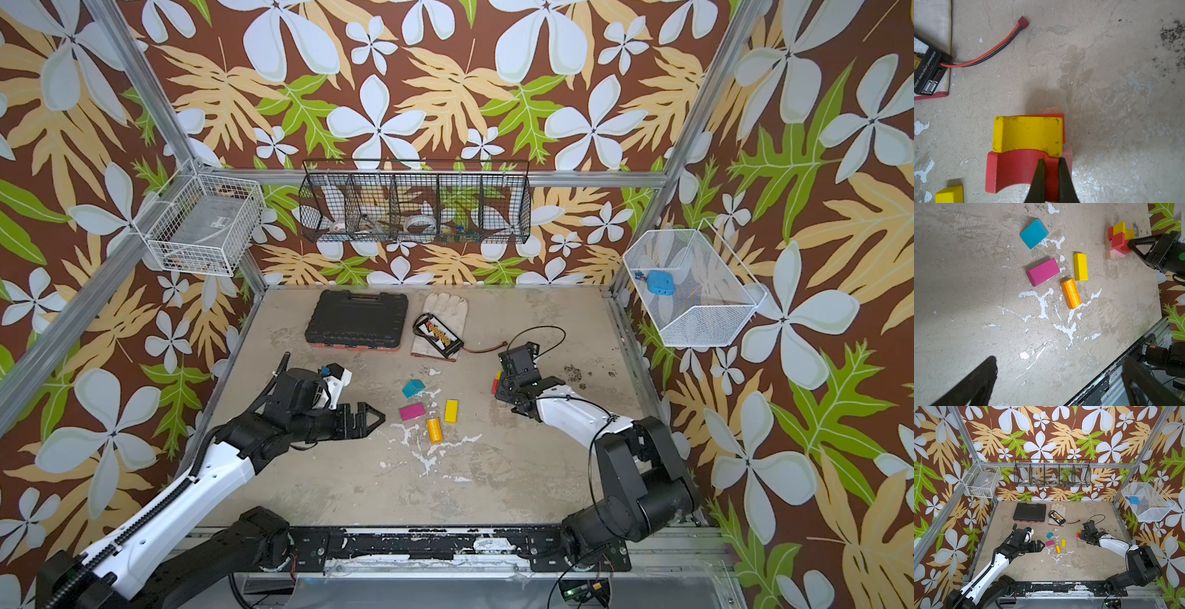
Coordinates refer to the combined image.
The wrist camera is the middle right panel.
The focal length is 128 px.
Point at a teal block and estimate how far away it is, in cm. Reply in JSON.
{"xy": [1034, 233], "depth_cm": 22.4}
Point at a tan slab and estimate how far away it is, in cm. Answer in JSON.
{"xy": [1106, 239], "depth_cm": 37.2}
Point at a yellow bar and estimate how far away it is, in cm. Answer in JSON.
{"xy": [1080, 267], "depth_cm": 28.9}
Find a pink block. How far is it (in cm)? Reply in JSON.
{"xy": [1117, 253], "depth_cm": 36.7}
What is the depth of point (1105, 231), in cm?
37.6
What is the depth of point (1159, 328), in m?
0.556
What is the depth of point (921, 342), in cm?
15.1
